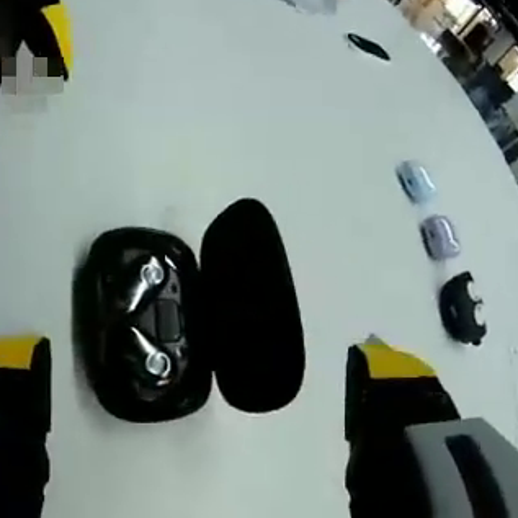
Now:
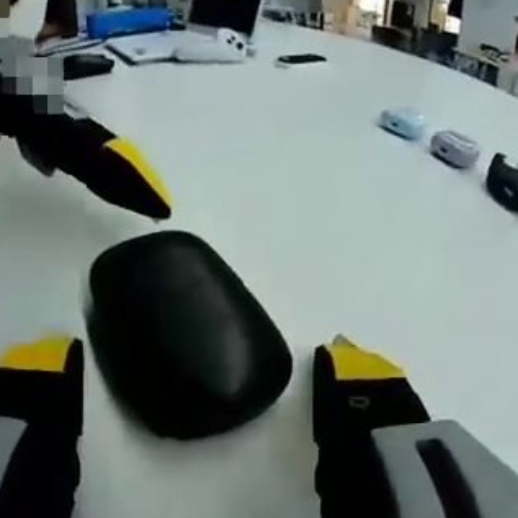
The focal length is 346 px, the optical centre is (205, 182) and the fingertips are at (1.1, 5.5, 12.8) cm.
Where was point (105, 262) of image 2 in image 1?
[103, 241]
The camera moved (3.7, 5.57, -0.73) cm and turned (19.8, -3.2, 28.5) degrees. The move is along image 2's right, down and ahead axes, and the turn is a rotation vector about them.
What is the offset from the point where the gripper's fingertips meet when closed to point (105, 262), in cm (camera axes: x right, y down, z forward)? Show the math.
Same point in image 1: (103, 241)
Lens distortion: small
Without the rotation = (103, 241) rotated by (-19.8, 3.2, -28.5) degrees = (187, 416)
Shift in y = 416 - 262 = 154 px
Pixels from centre = 416 - 182 = 234 px
Depth = (focal length · move down - pixels from centre · move ahead) / shift = (346 · 5.57 - 234 · (-0.73)) / 154 = (1927.22 - (-170.82)) / 154 = 2098.04 / 154 = 13.6 cm
Right of the camera ≈ -4.1 cm
Down from the camera ≈ 3.3 cm
From the fingertips = (right, down, depth) - fingertips = (-4.1, 3.3, 13.6) - (1.1, 5.5, 12.8) = (-5.2, -2.2, 0.8) cm
Is that point where the fingertips would close? no
